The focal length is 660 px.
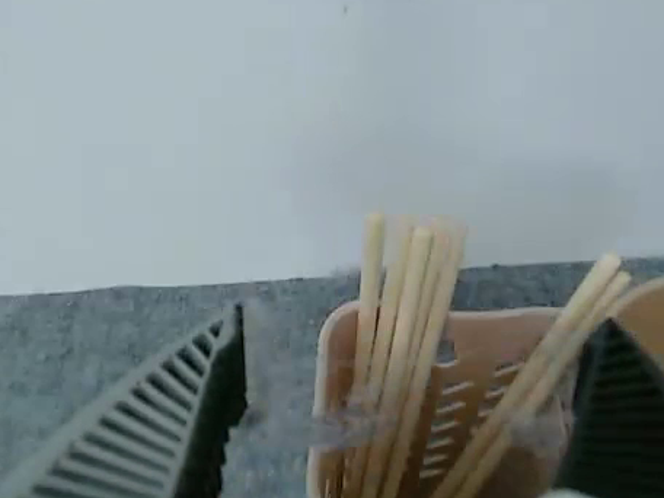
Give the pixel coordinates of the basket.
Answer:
(476, 340)

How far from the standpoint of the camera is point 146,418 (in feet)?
0.31

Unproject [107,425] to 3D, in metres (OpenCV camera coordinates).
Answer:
(-0.032, 0.025, 0.093)

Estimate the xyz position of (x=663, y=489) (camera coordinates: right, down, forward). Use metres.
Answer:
(0.039, 0.029, 0.083)

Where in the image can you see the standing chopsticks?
(395,360)

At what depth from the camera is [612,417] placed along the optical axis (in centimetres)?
9.6

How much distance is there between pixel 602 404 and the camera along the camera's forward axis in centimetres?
9.8

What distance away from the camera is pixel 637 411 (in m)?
0.10

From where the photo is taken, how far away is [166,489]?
0.274 feet

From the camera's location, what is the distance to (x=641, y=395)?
0.10m

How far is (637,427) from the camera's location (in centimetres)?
9.4

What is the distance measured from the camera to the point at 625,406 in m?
0.10
